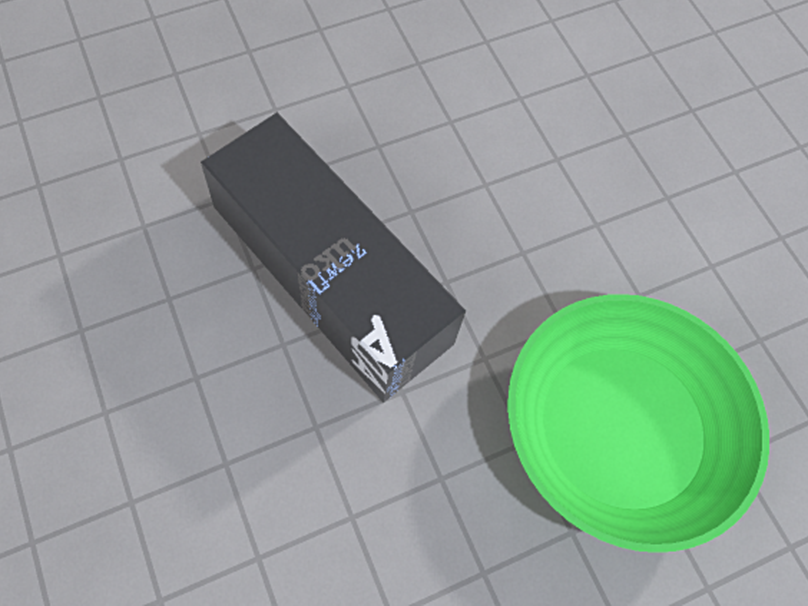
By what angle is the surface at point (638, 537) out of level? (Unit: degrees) 53 degrees.
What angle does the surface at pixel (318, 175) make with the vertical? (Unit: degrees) 90 degrees.
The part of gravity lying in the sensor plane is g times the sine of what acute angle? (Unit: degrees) 23 degrees.
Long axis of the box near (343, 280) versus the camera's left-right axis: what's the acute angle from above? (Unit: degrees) 49 degrees.
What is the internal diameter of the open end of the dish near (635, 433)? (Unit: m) 0.071 metres.
